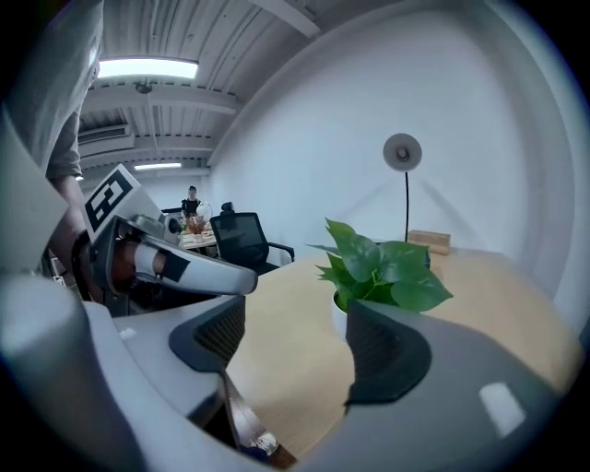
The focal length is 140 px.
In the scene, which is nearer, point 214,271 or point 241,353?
point 214,271

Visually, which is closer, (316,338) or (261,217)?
(316,338)

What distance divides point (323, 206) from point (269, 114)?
1.314 m

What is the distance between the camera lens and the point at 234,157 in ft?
7.021

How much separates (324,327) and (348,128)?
113.7cm

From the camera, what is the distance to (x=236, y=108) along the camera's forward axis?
5.458 ft

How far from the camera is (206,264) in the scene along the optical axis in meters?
0.094

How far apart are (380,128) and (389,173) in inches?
11.96

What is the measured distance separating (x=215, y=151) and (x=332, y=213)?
10.805ft

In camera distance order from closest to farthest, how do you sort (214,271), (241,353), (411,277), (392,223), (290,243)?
(214,271) → (411,277) → (241,353) → (392,223) → (290,243)

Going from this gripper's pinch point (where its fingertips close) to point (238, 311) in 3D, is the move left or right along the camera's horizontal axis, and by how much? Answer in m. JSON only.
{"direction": "left", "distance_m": 0.030}

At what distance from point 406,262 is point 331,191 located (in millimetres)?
967

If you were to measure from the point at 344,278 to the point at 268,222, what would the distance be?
5.298 ft

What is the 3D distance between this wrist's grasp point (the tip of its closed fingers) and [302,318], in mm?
225

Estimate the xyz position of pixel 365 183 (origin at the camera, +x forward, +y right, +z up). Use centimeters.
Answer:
(84.4, 45.5, 32.6)

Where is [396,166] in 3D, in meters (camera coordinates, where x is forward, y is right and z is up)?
(0.443, 0.387, 0.259)

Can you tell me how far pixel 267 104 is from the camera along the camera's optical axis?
1.323 metres

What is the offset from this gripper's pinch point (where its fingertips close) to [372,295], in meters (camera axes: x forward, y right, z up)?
(0.073, 0.118, -0.039)

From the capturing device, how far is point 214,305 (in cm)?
6.5

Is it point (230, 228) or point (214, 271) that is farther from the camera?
point (230, 228)

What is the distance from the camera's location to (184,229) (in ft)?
3.249

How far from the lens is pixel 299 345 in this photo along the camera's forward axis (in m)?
0.216

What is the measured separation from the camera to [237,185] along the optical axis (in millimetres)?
2220

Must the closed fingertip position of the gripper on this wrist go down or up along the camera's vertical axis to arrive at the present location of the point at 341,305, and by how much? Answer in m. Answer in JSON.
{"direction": "down", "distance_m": 0.070}

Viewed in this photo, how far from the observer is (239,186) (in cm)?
216.9

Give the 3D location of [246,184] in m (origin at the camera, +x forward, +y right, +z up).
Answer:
(1.973, -0.762, 0.728)

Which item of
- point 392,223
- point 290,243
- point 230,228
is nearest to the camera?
point 392,223
